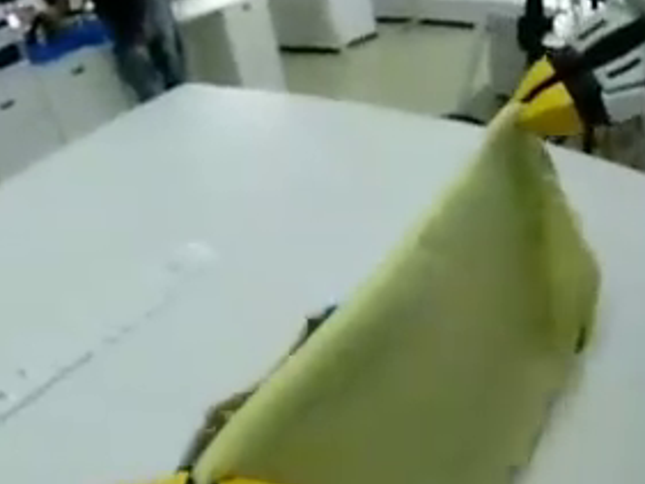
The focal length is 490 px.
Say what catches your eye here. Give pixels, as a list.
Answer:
- pale yellow sheet [432,386]
- garment [276,372]

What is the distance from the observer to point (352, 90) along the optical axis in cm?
316.4

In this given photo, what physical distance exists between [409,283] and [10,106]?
227.0 cm

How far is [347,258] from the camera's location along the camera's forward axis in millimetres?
494

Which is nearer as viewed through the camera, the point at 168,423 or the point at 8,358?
the point at 168,423

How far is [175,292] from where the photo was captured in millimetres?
476

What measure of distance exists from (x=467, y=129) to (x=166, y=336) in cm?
52.5

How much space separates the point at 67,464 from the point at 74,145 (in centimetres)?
77.6

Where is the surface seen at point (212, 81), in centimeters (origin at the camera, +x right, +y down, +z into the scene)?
(-65.8, -102.5, 291.1)

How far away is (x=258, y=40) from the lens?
9.745 feet

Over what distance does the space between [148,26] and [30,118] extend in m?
0.715

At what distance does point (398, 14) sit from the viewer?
4.619 meters

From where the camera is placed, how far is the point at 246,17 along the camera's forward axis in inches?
111.77

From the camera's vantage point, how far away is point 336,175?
632 mm

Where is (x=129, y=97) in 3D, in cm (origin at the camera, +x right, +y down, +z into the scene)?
(-95.5, -76.0, 227.9)

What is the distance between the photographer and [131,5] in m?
1.982

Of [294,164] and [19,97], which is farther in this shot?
[19,97]

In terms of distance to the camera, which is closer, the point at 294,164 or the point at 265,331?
the point at 265,331
